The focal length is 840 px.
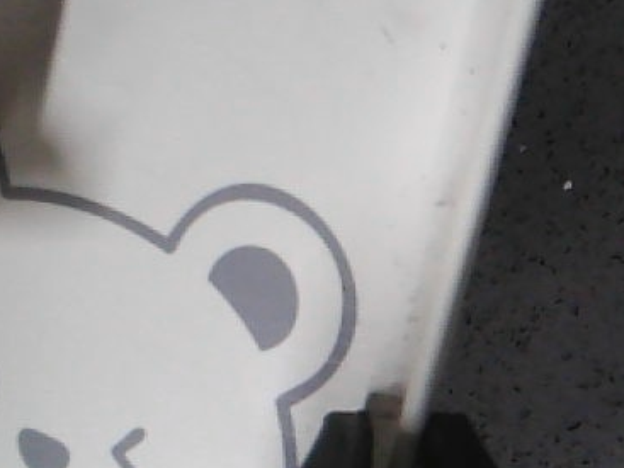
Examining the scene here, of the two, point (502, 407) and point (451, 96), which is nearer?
point (451, 96)

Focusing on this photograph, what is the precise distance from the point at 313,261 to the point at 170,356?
0.03m

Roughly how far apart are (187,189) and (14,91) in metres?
0.04

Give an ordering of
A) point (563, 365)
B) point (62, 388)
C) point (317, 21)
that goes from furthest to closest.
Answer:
point (563, 365) → point (62, 388) → point (317, 21)

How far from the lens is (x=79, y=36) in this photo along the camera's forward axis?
0.480 feet

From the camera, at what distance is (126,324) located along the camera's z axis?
5.72 inches

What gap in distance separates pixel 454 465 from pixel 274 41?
0.07 meters

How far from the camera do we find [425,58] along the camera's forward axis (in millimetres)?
122

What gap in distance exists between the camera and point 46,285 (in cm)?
15.2

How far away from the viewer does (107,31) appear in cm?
14.4

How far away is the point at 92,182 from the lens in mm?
147

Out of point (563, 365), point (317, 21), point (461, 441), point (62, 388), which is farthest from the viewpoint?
point (563, 365)

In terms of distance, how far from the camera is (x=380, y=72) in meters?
0.12

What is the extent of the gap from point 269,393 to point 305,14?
5.9 centimetres

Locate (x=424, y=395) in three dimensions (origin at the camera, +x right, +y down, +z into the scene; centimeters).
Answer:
(1.6, 2.4, 12.2)

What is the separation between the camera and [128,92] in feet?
0.47

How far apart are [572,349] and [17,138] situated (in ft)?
0.45

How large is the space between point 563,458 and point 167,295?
0.11 meters

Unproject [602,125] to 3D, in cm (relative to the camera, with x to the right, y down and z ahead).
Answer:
(7.6, -2.9, 21.6)

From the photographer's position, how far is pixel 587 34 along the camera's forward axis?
22.3 centimetres

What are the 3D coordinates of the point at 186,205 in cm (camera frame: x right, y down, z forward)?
(-2.0, -0.5, 14.0)

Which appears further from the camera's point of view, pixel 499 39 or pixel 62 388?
pixel 62 388

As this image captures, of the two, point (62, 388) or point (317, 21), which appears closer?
point (317, 21)
